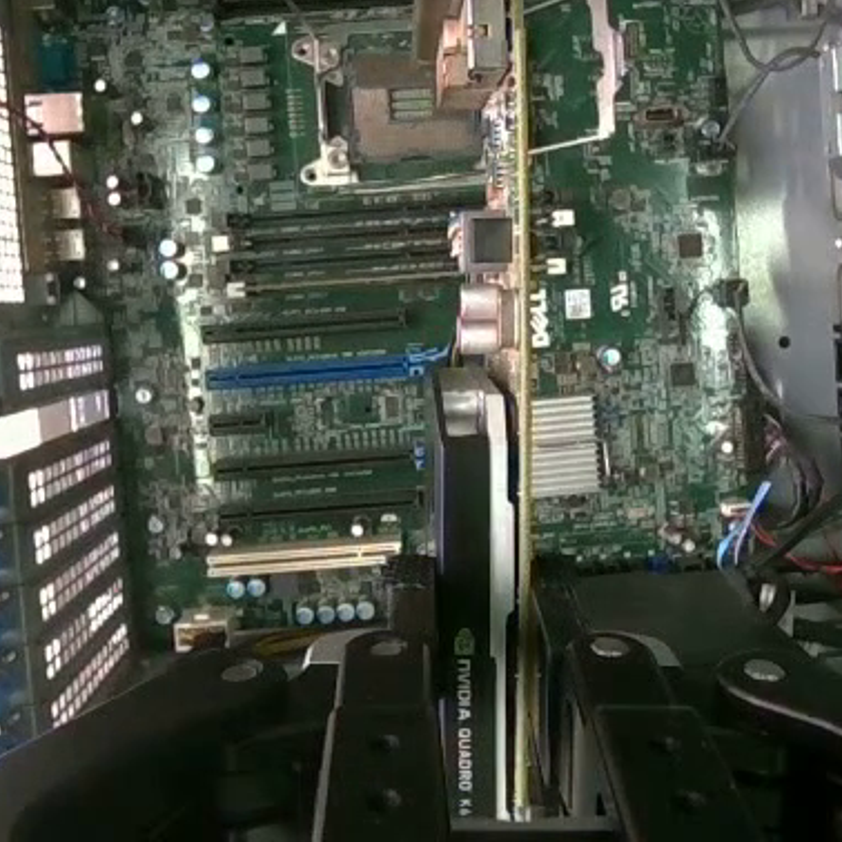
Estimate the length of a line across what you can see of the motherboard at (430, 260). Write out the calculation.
Actual size ~ 29.4 cm
Edge pixels: (82, 294), (731, 231)
Size in pixels = sqrt((731 - 82)**2 + (294 - 231)**2) = 652 px
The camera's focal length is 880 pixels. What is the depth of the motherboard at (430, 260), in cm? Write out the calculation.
Depth = focal length * actual size / size in pixels = 880 * 29.4 / 652 = 39.7 cm
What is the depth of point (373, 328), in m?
0.39
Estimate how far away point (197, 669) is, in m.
0.10
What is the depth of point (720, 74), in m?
0.40
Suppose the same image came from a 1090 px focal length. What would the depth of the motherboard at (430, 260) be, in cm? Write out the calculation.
Depth = focal length * actual size / size in pixels = 1090 * 29.4 / 652 = 49.2 cm
